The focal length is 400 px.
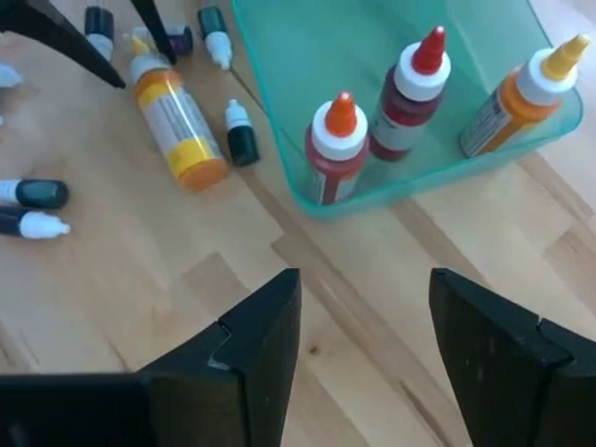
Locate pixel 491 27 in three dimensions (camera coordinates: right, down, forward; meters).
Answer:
(0.158, -0.160, 0.315)

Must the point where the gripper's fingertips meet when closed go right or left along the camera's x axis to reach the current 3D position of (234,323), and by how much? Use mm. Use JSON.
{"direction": "left", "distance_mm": 32}

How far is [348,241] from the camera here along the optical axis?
11.05 inches

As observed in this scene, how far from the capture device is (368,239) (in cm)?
28.1

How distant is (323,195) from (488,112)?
0.381 feet

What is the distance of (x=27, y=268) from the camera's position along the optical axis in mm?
282

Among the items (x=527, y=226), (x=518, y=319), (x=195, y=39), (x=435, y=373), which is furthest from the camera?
(x=195, y=39)

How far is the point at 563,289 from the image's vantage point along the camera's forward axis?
10.55 inches

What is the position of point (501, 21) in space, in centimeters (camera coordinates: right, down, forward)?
(16.1, -16.0, 30.4)

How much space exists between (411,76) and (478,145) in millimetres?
99

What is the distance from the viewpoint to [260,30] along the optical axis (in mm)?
320

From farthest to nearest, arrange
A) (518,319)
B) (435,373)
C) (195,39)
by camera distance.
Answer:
1. (195,39)
2. (435,373)
3. (518,319)

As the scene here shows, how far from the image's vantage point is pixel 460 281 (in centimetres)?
9.5

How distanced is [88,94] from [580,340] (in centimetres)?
33.8

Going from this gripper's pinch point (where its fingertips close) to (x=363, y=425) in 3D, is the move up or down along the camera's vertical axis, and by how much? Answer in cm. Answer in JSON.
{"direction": "down", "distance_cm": 11.0}

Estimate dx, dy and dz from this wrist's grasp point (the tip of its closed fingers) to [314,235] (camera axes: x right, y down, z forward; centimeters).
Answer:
(-0.9, -1.0, 17.5)

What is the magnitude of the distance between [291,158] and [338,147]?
0.339ft

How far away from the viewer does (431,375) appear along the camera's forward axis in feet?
0.849

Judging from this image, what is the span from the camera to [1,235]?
0.945 feet

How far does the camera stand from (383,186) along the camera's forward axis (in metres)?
0.289

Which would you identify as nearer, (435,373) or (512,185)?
(435,373)

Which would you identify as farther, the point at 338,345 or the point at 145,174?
the point at 145,174

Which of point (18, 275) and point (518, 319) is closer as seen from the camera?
point (518, 319)

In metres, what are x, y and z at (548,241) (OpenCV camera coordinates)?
(0.181, 0.013, 0.276)

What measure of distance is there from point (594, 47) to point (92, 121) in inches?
15.74

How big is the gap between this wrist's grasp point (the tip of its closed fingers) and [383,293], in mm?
171

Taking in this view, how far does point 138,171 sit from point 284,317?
0.806 ft
